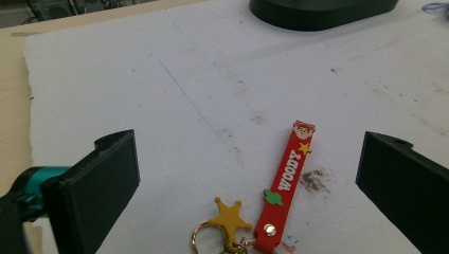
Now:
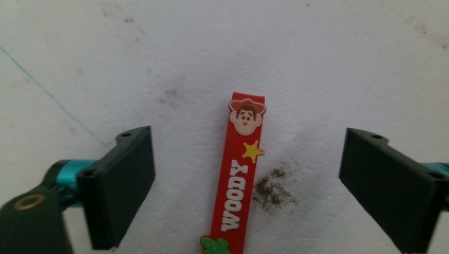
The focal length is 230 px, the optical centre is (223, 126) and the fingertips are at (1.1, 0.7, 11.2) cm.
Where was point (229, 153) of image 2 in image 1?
[290, 147]
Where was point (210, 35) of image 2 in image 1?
[284, 97]
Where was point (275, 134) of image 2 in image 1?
[319, 152]
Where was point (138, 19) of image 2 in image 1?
[246, 82]
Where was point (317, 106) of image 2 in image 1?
[348, 144]
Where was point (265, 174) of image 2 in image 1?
[309, 171]
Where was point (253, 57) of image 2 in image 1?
[309, 111]
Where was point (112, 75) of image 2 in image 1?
[227, 102]
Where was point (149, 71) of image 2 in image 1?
[247, 105]
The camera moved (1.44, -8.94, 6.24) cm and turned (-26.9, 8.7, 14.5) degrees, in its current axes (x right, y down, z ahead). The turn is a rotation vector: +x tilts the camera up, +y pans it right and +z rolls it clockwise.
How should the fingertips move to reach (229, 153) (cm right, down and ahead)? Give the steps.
In image 1: (290, 147)
Lens distortion: small
Corrected for the turn = (290, 147) rotated by (26.9, -8.7, -14.5) degrees = (246, 22)
Shift in y = 22 - 153 = -131 px
Pixels from centre = 22 - 126 = -104 px
Depth = (focal length × move down - pixels from centre × move ahead) / shift = (230 × (-8.94) - (-104) × 6.24) / (-131) = (-2056.2 - (-648.96)) / (-131) = -1407.24 / (-131) = 10.7 cm
Right of the camera = (x - centre x) × depth / focal length = (229 - 223) × 10.7 / 230 = 0.3 cm
Down from the camera = (y - centre y) × depth / focal length = (153 - 126) × 10.7 / 230 = 1.3 cm
Offset = (right, down, depth) - fingertips = (0.3, 1.3, 10.7) - (1.1, 0.7, 11.2) = (-0.8, 0.6, -0.5) cm
Between the fingers? yes
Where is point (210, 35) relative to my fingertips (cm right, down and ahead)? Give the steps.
In image 1: (284, 97)
Lens distortion: small
Corrected for the turn = (284, 97) rotated by (26.9, -8.7, -14.5) degrees = (230, -40)
Shift in y = -40 - 35 = -75 px
Pixels from centre = -40 - 126 = -166 px
Depth = (focal length × move down - pixels from centre × move ahead) / shift = (230 × (-8.94) - (-166) × 6.24) / (-75) = (-2056.2 - (-1035.84)) / (-75) = -1020.36 / (-75) = 13.6 cm
Right of the camera = (x - centre x) × depth / focal length = (210 - 223) × 13.6 / 230 = -0.8 cm
Down from the camera = (y - centre y) × depth / focal length = (35 - 126) × 13.6 / 230 = -5.4 cm
Offset = (right, down, depth) - fingertips = (-0.8, -5.4, 13.6) - (1.1, 0.7, 11.2) = (-1.9, -6.1, 2.4) cm
Between the fingers? no
